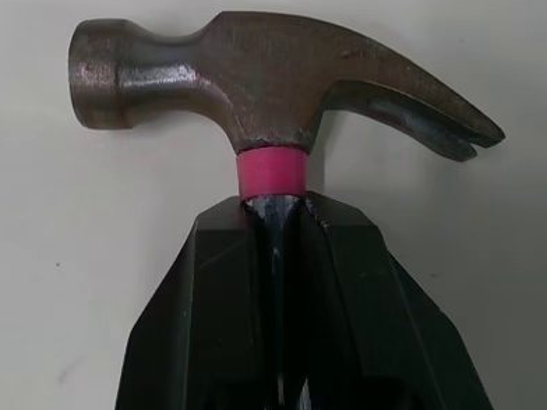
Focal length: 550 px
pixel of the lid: Not visible
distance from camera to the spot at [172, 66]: 9.3 cm
